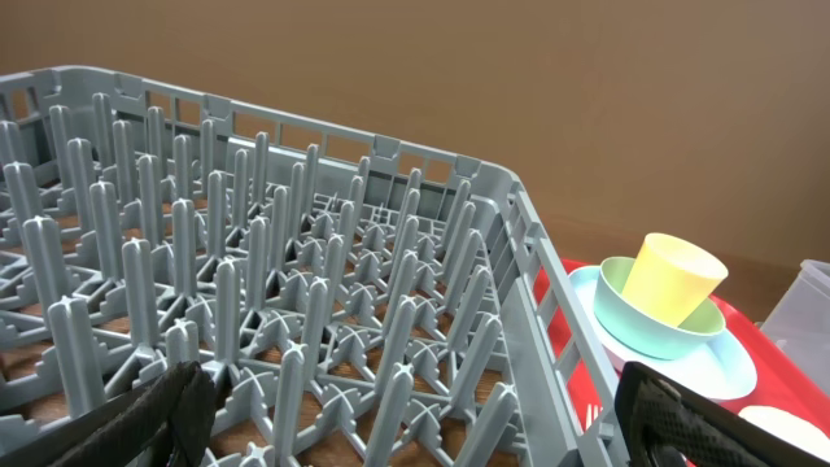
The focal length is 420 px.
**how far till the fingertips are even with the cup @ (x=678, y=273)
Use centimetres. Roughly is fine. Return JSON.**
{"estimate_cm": 26}

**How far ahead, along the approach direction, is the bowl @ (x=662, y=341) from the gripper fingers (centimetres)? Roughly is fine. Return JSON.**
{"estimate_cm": 23}

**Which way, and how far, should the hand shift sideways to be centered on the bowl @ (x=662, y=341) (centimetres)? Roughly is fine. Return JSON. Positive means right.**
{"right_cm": 22}

